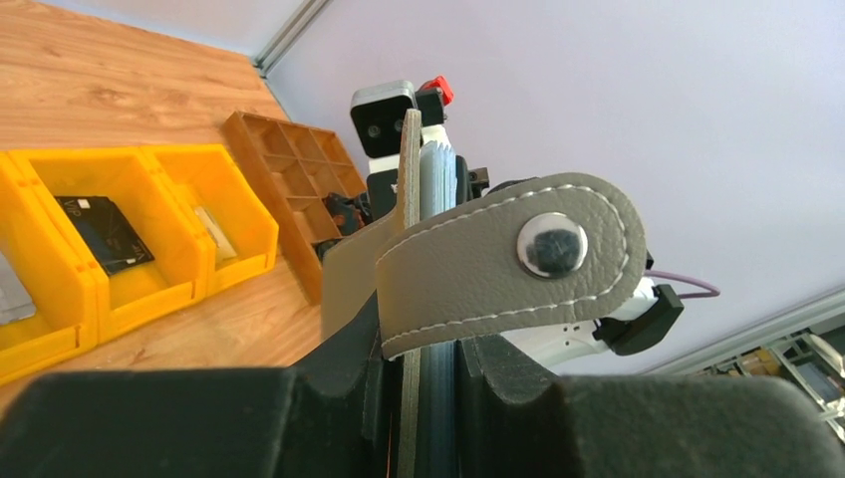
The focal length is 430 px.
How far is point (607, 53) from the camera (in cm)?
75.4
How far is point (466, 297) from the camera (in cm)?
7.9
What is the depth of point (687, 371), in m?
0.808
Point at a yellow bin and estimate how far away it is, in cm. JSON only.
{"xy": [180, 271], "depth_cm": 48.5}
